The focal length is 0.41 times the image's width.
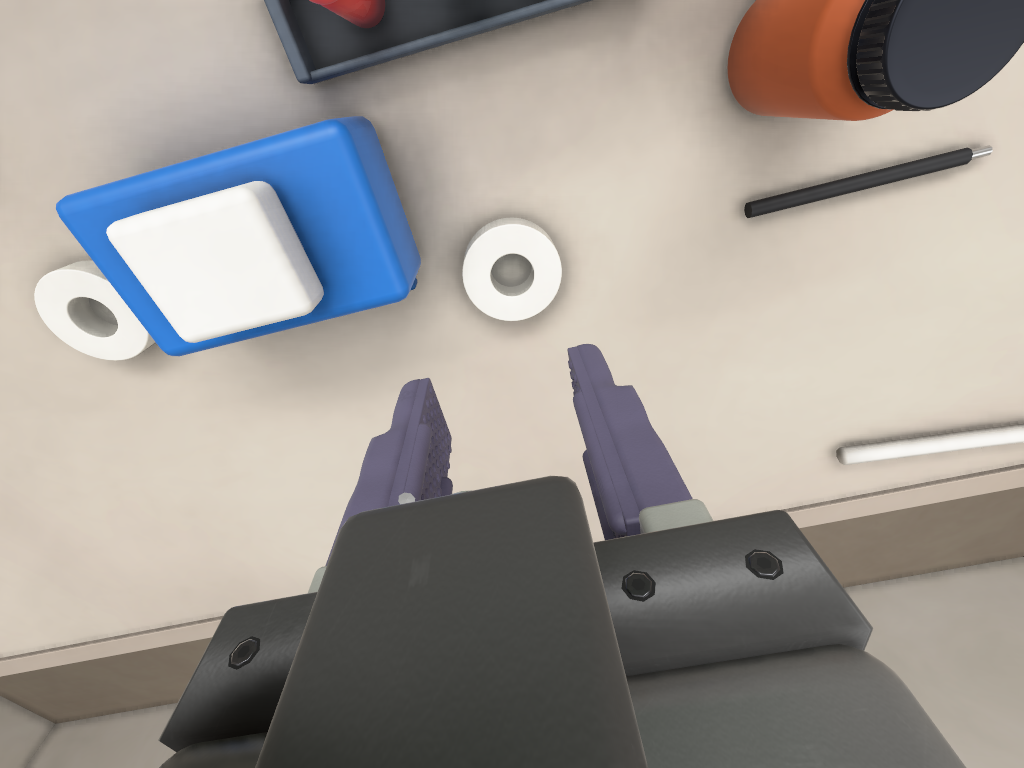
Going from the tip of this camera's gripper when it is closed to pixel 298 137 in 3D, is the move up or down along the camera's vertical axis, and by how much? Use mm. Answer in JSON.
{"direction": "up", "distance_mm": 114}

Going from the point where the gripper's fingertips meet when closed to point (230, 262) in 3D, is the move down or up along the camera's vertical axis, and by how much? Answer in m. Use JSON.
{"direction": "up", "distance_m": 0.058}

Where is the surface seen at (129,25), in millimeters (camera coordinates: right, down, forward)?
(-193, -181, 222)

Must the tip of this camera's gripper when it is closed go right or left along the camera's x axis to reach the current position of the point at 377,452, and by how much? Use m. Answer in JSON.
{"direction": "left", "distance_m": 0.035}

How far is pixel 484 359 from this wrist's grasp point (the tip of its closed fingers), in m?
0.18

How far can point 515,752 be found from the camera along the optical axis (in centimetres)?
3.2

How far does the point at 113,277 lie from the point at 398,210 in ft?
0.49

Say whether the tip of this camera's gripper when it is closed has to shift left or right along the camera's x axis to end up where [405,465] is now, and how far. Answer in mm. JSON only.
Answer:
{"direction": "left", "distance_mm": 26}

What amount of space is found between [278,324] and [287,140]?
0.307ft

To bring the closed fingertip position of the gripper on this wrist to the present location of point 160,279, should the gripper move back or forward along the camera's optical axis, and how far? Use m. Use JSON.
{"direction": "forward", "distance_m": 0.041}

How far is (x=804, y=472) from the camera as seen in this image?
0.42 metres

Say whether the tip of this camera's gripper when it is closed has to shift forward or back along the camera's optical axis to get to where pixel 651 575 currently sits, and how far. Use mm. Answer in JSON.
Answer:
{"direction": "back", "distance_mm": 94}

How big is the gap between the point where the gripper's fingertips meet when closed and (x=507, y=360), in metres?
0.18

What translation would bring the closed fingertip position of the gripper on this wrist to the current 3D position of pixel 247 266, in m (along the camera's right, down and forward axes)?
(-0.117, -0.057, 0.040)

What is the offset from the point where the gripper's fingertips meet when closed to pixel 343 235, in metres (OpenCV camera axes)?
(-0.082, -0.078, 0.061)

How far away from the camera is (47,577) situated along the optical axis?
0.45 m

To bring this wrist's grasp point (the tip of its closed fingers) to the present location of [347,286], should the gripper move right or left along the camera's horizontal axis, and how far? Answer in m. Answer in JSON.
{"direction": "left", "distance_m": 0.085}

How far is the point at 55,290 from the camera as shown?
275mm

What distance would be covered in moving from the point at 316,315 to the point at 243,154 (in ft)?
0.26

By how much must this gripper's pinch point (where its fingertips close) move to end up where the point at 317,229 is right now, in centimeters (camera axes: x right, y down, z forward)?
(-9.4, -8.0, 5.9)
